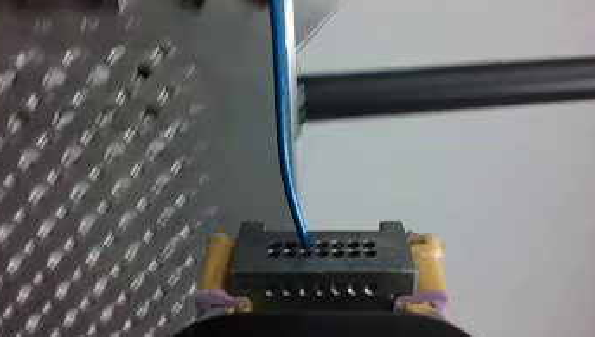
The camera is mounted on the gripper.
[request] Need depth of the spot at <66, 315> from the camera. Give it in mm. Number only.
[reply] 299
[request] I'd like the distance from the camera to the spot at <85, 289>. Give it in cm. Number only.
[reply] 29.2
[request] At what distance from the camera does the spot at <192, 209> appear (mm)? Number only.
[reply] 283
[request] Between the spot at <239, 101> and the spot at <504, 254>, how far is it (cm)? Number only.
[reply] 24.5
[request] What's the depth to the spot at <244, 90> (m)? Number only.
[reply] 0.262
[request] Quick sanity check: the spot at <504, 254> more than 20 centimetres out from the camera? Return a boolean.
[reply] True
